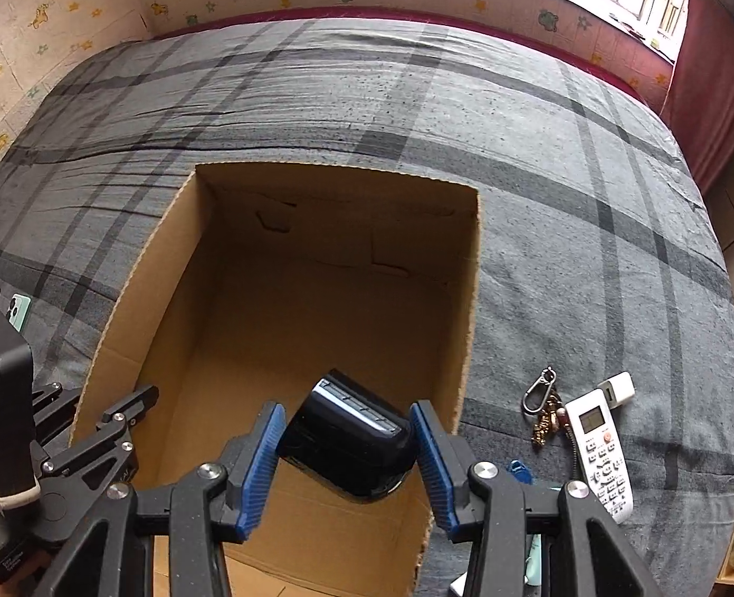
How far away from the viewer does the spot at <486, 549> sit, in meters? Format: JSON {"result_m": 0.048}
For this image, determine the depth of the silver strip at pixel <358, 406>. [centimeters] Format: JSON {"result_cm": 10.1}
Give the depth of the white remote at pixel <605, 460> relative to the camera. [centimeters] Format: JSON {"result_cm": 20.3}
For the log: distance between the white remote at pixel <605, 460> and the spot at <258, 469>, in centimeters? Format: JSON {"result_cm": 28.9}
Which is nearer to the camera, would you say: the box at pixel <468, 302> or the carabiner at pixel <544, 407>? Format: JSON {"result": "box"}
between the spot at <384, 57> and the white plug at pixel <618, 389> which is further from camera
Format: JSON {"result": "spot at <384, 57>"}
